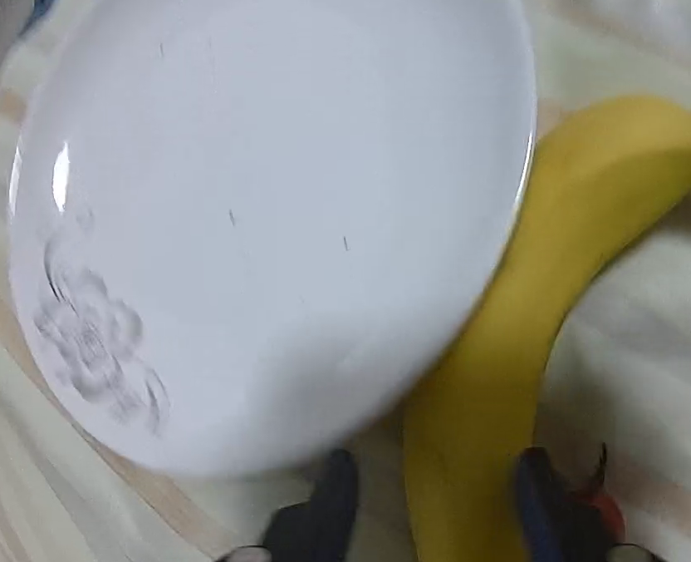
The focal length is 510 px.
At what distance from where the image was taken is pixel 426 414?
11.1cm

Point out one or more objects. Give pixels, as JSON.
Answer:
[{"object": "banana", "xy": [513, 330]}]

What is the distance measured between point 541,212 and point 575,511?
0.06 metres

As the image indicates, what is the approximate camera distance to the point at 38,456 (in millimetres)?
200

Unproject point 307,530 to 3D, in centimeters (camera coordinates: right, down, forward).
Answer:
(-0.8, 4.2, 7.9)

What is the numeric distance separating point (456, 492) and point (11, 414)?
0.748ft

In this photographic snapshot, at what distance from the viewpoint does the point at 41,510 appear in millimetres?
194

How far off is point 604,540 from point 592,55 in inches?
5.69

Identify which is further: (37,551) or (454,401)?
(37,551)

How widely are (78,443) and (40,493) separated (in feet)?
0.14

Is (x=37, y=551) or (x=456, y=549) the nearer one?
(x=456, y=549)

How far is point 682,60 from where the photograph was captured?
12.8 cm

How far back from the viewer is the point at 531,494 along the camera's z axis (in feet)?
0.28

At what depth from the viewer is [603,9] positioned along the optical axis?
143mm

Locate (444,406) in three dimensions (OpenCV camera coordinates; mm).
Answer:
(22, 28, 108)

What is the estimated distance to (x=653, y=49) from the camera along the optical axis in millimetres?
133

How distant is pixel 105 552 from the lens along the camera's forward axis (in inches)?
6.91
